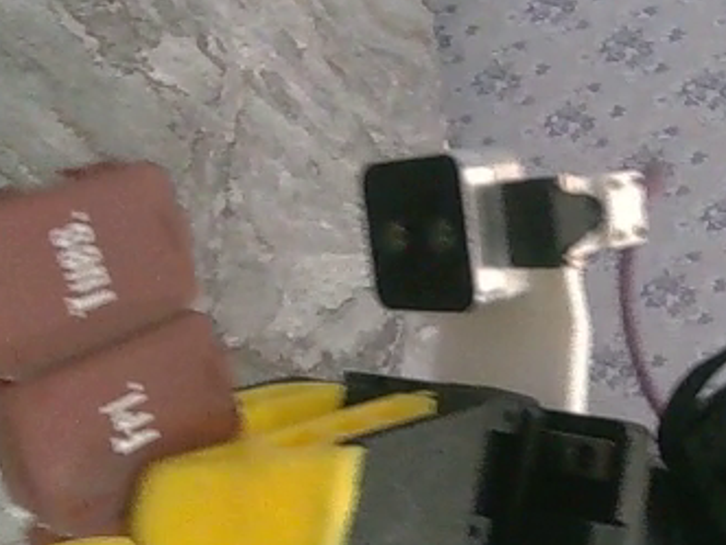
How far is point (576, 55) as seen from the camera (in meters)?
0.790

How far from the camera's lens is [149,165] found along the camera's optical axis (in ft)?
0.523

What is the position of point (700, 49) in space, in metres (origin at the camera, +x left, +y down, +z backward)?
(-0.302, -0.201, -0.734)

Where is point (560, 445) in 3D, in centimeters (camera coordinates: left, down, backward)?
(-4.6, 4.0, -19.5)

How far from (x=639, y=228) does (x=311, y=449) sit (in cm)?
11.7

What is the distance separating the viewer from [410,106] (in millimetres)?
707

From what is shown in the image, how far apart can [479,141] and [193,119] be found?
16.71 inches

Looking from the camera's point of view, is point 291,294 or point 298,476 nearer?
point 298,476

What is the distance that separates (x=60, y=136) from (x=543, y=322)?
24.6 centimetres

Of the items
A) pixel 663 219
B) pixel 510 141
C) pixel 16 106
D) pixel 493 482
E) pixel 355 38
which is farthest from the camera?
pixel 510 141

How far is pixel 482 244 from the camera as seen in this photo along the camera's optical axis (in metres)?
0.212

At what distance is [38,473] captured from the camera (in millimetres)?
149

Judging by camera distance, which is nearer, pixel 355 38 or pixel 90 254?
pixel 90 254

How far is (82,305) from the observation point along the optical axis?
152 millimetres

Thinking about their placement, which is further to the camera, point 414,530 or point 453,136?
point 453,136

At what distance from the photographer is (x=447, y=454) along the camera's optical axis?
0.562 feet

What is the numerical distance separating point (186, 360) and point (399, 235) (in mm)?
82

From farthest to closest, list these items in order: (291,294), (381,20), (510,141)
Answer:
(510,141), (381,20), (291,294)

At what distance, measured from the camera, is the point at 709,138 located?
72.5 cm

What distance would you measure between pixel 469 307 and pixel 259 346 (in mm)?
277

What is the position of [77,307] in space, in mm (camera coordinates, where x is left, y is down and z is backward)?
(47, 6, -152)

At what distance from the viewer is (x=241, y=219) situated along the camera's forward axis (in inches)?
19.02

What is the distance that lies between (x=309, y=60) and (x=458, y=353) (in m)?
0.381
